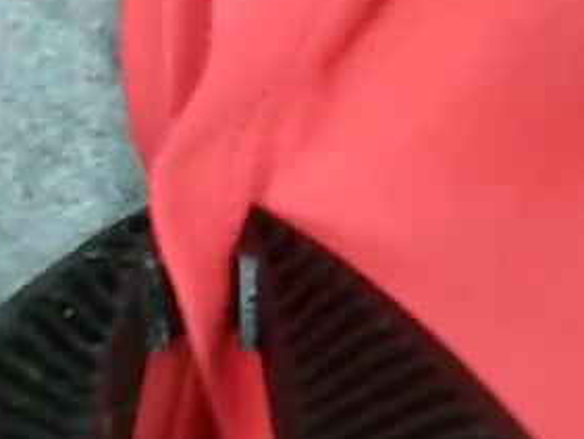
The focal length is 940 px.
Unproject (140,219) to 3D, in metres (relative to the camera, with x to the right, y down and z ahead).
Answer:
(-0.019, 0.000, 0.117)

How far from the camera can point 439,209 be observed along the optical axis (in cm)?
12.2

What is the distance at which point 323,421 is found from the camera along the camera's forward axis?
96 mm

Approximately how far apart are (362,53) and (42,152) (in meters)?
0.041

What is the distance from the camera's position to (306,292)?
4.35 inches

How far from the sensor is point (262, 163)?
115 mm

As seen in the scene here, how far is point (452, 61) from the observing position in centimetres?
11.2

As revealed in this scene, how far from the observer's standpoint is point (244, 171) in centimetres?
11.4

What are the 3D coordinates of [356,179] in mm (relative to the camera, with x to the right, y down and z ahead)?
(8, -5, 118)

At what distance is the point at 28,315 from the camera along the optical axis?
105 millimetres

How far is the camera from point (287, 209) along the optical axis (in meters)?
0.119

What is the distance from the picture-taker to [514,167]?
0.120 m

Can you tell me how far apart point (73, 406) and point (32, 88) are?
3.8cm

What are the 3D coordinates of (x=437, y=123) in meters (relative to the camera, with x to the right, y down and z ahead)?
(0.018, -0.012, 0.116)
